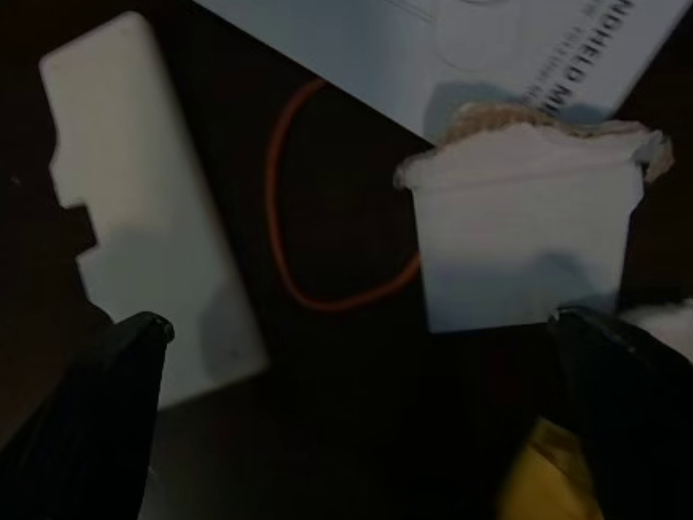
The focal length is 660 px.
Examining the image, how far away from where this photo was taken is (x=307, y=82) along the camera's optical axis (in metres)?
0.17

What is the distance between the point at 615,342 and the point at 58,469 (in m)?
0.07

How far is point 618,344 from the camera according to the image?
9.2cm

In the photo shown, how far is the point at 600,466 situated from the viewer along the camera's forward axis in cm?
9.2

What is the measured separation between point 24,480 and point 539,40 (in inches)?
5.70

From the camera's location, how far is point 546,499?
0.12m

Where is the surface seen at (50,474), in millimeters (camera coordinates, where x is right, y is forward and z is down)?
(-32, 68, 23)

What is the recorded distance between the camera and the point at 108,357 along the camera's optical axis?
91 millimetres

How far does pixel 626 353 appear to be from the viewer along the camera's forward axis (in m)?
0.09

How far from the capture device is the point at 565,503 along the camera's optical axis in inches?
4.52

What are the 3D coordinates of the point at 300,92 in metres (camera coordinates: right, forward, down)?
(-0.012, 0.166, -0.043)

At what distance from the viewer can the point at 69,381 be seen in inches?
3.40

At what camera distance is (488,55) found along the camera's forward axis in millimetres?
160

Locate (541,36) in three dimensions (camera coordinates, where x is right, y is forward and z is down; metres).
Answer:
(0.047, 0.160, -0.054)
